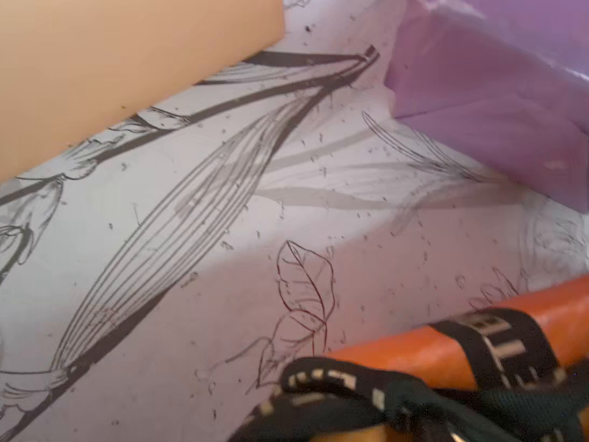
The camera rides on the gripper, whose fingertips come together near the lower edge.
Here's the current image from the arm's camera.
Where's the lilac gift box at 560,66 relative to the claw, left or right?
[1] left
[2] right
2
To get the lilac gift box at 560,66 straight ahead of the gripper, up or down in its camera view?
[1] up
[2] down
1
Looking down the gripper's axis, how far ahead of the tips is the lilac gift box at 560,66?
[1] 0.418 m
[2] 0.894 m
[3] 0.091 m
[4] 0.195 m
3
